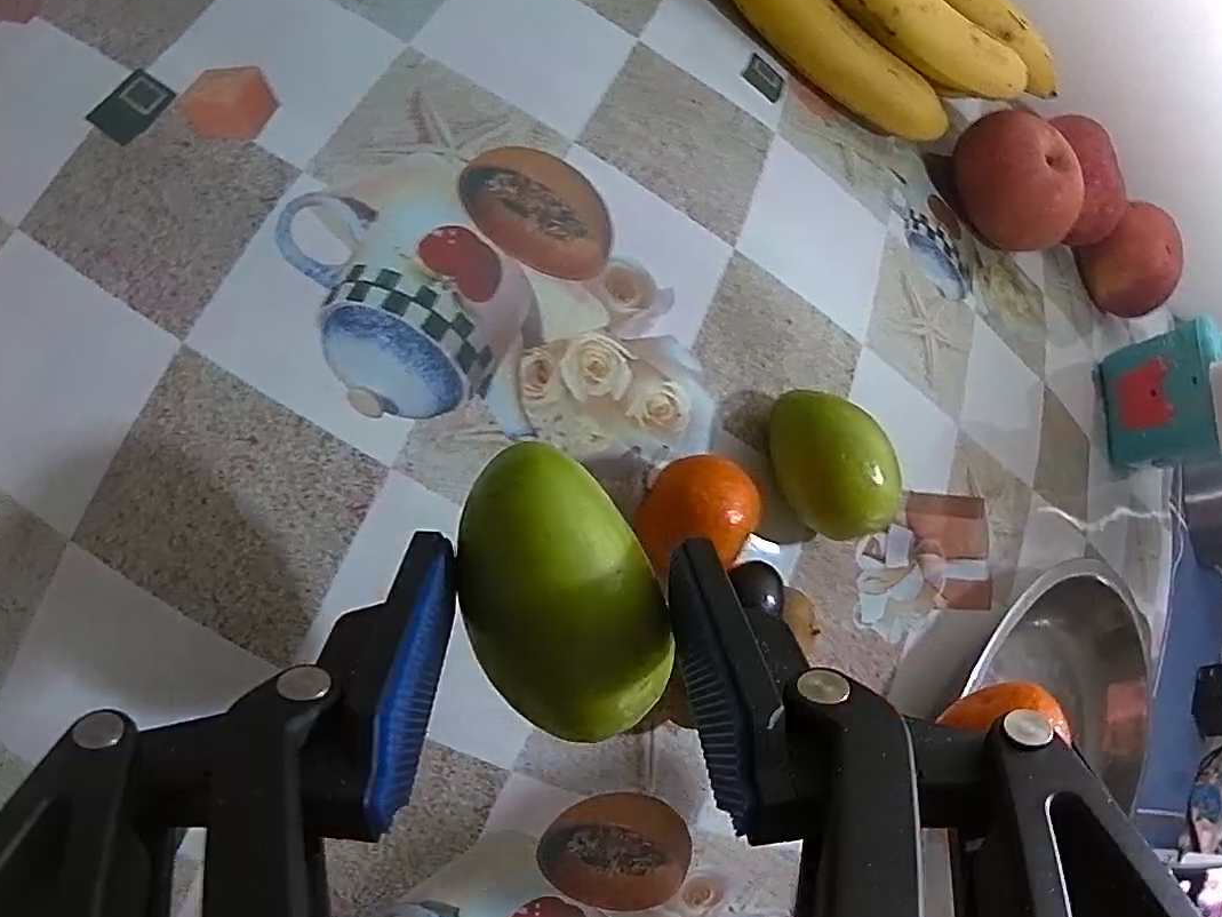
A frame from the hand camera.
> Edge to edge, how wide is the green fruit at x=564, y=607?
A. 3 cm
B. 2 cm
A. 3 cm
